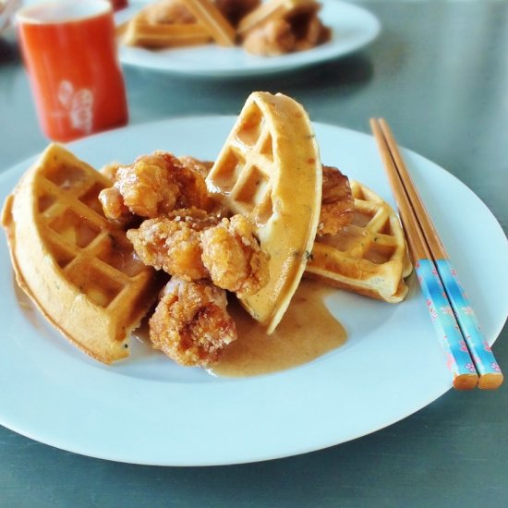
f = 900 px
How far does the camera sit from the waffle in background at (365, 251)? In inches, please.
19.6 inches.
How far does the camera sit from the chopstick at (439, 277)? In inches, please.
18.3 inches.
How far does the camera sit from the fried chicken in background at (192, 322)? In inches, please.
17.4 inches.
